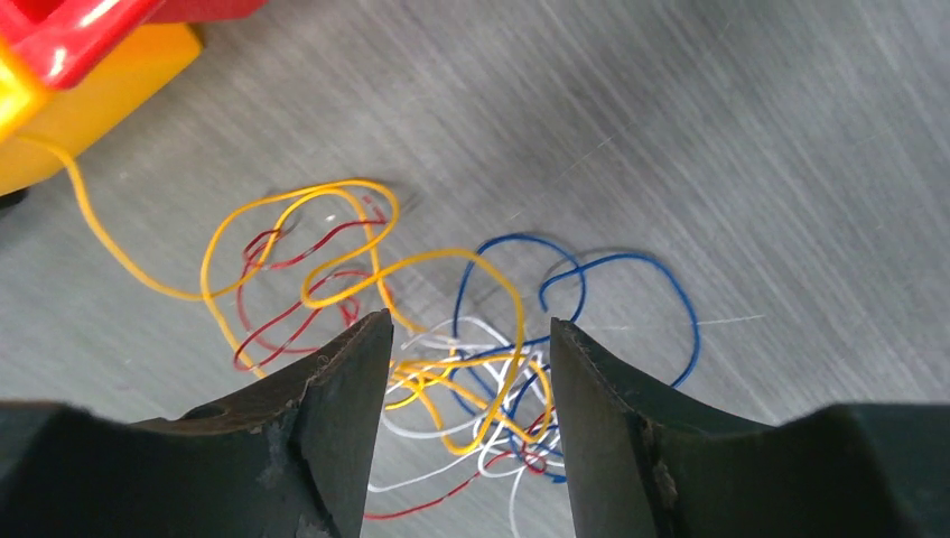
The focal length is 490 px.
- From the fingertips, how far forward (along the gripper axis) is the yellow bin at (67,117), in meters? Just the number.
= 0.045
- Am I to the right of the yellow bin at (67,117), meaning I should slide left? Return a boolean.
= true
